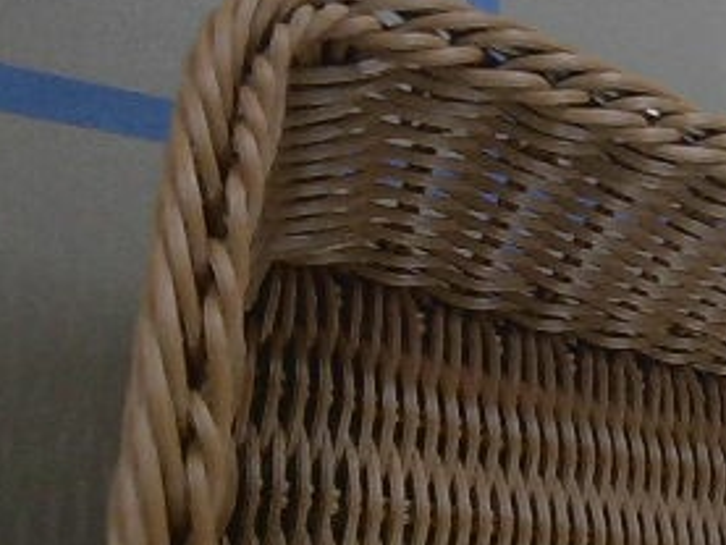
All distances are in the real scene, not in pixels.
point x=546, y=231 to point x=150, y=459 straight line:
117 millimetres
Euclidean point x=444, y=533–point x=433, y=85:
93 millimetres
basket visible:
Yes
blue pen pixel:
Can't see any blue pen
